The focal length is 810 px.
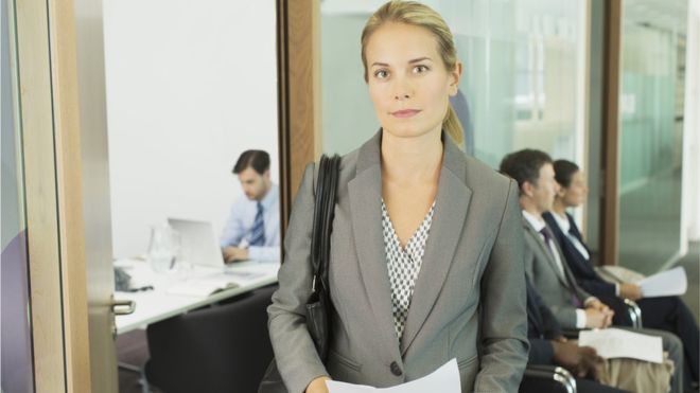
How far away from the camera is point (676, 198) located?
17.8ft

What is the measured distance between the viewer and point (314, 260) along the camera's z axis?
178 centimetres

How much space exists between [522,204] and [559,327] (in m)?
0.64

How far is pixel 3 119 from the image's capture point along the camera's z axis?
162 cm

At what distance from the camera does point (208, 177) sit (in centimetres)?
644

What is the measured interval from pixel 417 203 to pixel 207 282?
2.61 m

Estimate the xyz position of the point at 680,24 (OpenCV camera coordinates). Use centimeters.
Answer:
(221, -115, 541)

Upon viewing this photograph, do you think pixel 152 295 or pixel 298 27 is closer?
pixel 298 27

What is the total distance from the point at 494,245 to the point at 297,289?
45 centimetres

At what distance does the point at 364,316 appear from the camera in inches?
68.8

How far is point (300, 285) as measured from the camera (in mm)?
1790

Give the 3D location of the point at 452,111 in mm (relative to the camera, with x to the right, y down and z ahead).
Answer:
(243, -202, 1924)

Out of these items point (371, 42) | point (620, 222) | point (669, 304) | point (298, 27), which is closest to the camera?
point (371, 42)

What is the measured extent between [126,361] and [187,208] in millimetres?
1519

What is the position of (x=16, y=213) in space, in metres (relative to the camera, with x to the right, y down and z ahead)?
(-0.69, 0.04, 1.68)

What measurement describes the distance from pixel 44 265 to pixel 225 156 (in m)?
4.68

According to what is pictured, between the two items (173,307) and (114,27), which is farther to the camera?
(114,27)

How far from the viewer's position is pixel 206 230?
4582 millimetres

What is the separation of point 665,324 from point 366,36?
328cm

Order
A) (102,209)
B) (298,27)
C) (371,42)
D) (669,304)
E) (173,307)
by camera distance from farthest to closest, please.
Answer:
(669,304), (173,307), (298,27), (102,209), (371,42)

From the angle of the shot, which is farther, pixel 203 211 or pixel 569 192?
pixel 203 211

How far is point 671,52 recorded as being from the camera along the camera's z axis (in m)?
5.45

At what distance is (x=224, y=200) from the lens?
257 inches
